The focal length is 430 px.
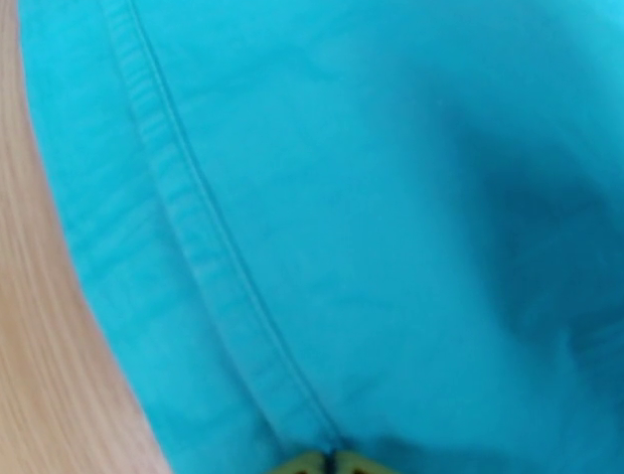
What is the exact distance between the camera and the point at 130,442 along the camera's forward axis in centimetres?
9.8

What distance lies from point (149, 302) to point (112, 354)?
0.064 ft

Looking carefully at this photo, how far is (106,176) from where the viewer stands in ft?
0.371

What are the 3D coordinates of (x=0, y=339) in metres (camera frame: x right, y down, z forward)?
(-0.105, 0.032, 0.108)

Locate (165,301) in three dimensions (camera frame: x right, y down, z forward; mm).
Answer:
(-38, 16, 104)

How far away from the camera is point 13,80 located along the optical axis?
0.430 ft

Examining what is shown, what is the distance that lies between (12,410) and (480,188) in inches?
6.21

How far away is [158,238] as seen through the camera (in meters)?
0.107

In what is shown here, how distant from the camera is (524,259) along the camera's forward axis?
0.096 meters

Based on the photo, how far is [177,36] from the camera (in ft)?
0.397

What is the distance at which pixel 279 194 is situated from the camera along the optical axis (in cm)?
10.6

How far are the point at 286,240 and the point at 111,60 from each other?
0.089 m

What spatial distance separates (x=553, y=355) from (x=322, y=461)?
0.062 m

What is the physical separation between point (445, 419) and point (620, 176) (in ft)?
0.274

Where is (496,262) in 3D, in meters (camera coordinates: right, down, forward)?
(0.045, 0.006, 0.097)

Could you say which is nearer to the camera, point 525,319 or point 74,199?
point 525,319

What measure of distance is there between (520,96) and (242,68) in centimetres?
8.0

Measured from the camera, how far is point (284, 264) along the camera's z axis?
0.103 m

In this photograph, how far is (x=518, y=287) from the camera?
0.095 m
